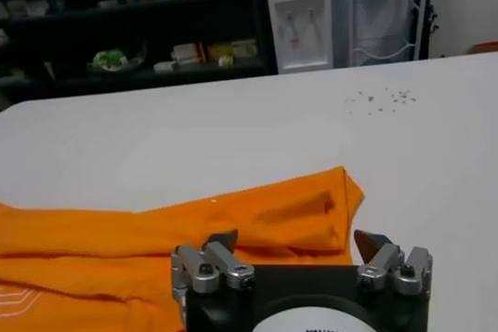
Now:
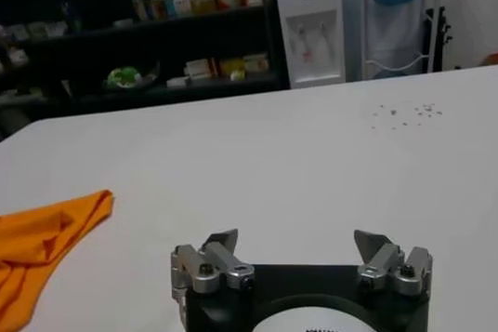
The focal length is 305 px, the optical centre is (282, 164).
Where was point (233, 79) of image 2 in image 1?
[221, 64]
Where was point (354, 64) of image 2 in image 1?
[342, 52]
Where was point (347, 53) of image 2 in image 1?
[335, 40]
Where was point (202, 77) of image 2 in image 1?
[189, 62]
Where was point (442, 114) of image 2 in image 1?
[417, 101]
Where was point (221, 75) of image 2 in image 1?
[209, 60]
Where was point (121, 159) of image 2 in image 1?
[107, 141]
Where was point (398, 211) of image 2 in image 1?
[368, 189]
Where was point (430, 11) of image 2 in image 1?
[418, 0]
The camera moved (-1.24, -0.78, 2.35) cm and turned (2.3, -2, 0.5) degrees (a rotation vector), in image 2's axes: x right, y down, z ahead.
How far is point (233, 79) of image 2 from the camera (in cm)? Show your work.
Same point in image 1: (221, 64)
Lens distortion: small
With the camera's turn undone = (221, 64) rotated by (-2.3, 2, -0.5) degrees = (232, 78)
Disparity in x = 232 - 233 = -1 px, too small to triangulate
Estimated depth ≈ 178.8 cm
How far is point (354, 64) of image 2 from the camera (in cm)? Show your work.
Same point in image 1: (342, 52)
Lens distortion: small
With the camera's turn undone = (342, 52) rotated by (-2.3, 2, -0.5) degrees = (351, 64)
Disparity in x = 351 - 354 = -3 px, too small to triangulate
Estimated depth ≈ 189.8 cm
